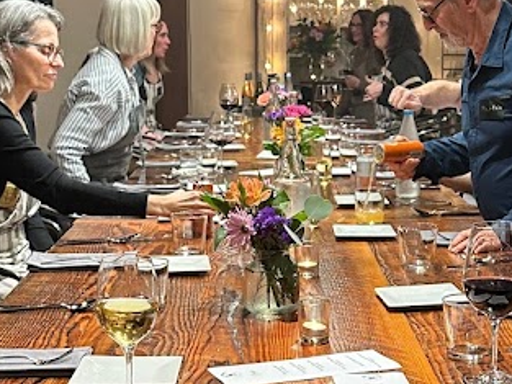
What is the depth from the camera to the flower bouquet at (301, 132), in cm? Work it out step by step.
Edges: (270, 132), (326, 132)
Physical span across the view ≈ 20.7 cm
Apparent span = 326 - 270 = 56 px
Focal length ≈ 1190 px
Depth = focal length · physical span / apparent span = 1190 · 20.7 / 56 = 439.9 cm
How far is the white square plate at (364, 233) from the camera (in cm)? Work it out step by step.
Edges: (332, 232), (395, 232)
Physical span across the view ≈ 18.2 cm
Apparent span = 395 - 332 = 63 px
Depth = focal length · physical span / apparent span = 1190 · 18.2 / 63 = 343.8 cm
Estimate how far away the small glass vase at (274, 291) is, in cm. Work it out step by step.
Edges: (273, 254), (273, 321)
Physical span across the view ≈ 13.3 cm
Apparent span = 321 - 254 = 67 px
Depth = focal length · physical span / apparent span = 1190 · 13.3 / 67 = 236.2 cm
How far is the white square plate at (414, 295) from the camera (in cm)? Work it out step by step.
Edges: (379, 300), (463, 294)
Physical span across the view ≈ 17.9 cm
Apparent span = √((463 - 379)² + (300 - 294)²) = 84 px
Depth = focal length · physical span / apparent span = 1190 · 17.9 / 84 = 253.6 cm
